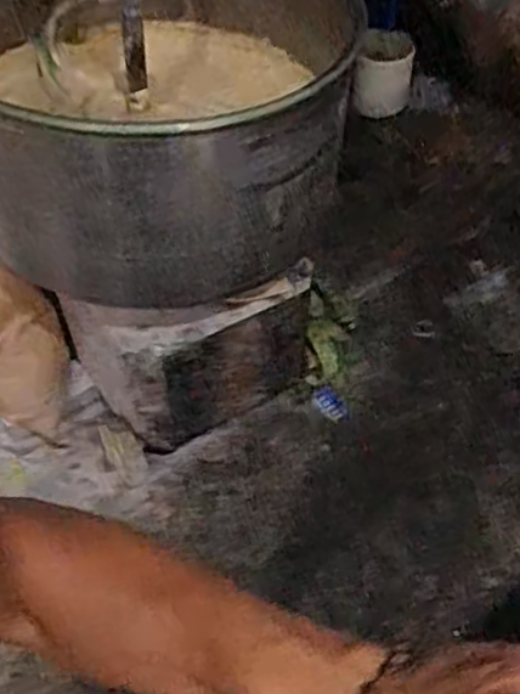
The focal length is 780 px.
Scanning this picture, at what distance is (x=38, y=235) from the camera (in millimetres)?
1422

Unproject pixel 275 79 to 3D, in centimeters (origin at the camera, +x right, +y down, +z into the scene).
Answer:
(3.8, -55.4, 172.6)

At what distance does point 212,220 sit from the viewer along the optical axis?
129.1 centimetres

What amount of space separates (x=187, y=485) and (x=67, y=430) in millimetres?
291

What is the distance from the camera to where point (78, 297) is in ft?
4.81

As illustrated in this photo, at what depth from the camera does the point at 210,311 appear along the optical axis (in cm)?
145.3

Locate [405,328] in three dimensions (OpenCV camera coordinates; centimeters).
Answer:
(38.4, -3.8, 203.5)

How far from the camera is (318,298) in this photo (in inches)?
79.29

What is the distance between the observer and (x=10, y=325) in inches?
62.67

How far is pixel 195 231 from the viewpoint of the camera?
4.280ft

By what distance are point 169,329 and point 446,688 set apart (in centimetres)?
120.4

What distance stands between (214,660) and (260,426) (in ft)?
4.98

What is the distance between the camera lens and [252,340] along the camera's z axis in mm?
1545

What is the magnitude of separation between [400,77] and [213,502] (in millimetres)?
1541

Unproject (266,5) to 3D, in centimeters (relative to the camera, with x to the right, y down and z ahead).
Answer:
(2.1, -72.7, 178.5)

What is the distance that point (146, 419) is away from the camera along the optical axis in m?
1.60
